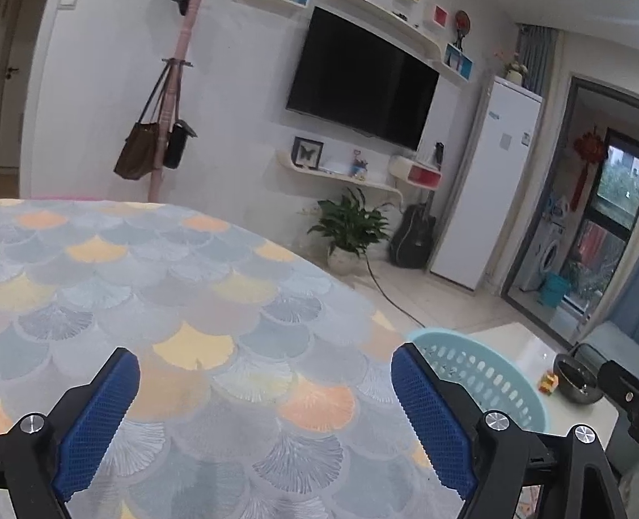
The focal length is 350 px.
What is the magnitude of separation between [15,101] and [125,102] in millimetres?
1854

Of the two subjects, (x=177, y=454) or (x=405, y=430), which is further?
(x=405, y=430)

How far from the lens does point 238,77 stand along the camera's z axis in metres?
1.577

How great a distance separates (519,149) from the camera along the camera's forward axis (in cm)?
227.6

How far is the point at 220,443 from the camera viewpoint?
0.162 metres

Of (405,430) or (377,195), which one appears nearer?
(405,430)

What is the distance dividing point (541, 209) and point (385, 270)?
5.359 ft

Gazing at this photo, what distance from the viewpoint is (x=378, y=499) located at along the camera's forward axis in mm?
157

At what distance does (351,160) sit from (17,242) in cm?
209.9

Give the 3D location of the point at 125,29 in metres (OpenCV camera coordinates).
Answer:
(-0.849, -1.079, 1.170)

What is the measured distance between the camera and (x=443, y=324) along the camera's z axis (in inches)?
81.67

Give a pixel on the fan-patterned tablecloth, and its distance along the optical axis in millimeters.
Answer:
(68, 290), 214 millimeters

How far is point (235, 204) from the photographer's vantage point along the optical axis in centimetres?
190.4

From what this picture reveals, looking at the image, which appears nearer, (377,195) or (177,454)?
(177,454)

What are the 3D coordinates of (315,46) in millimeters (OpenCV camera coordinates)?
(17, -1137, 1629)

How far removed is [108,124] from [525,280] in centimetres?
386.3

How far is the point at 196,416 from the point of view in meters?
0.172

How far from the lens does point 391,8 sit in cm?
178.5
